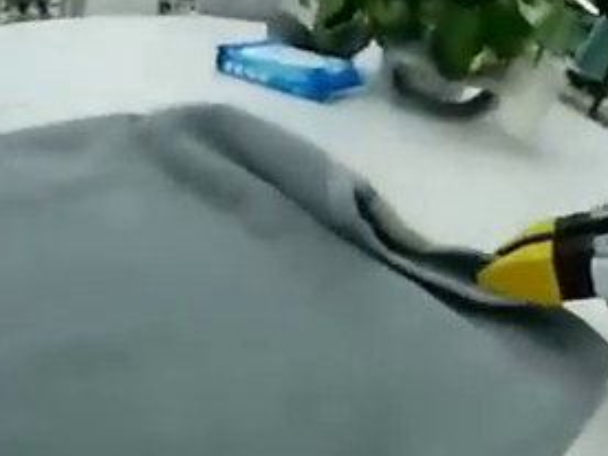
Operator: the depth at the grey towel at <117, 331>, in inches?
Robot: 7.0 in
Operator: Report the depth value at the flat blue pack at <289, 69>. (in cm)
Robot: 53.2 cm
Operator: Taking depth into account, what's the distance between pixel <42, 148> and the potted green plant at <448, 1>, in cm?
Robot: 46.6 cm
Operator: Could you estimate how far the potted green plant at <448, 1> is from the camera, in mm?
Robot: 507 mm
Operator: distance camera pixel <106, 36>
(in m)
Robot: 0.696 m
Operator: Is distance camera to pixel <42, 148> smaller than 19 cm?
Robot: no
